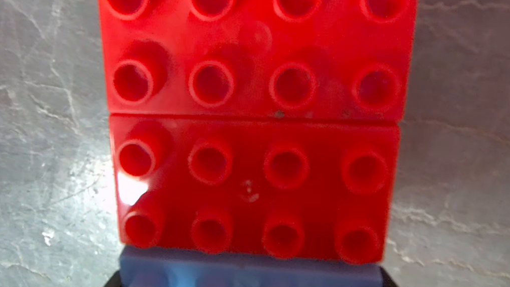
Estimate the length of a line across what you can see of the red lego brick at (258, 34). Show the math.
Actual size ≈ 6.5 cm
Opposite edges: (101, 30), (413, 38)
Size in pixels = √((413 - 101)² + (38 - 30)²) = 312 px
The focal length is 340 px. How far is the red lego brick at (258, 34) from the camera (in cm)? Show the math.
Depth = focal length × actual size / size in pixels = 340 × 6.5 / 312 = 7.1 cm
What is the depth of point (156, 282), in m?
0.082
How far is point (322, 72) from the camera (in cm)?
7.1
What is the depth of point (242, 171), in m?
0.077
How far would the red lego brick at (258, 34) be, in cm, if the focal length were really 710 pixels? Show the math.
Depth = focal length × actual size / size in pixels = 710 × 6.5 / 312 = 14.8 cm
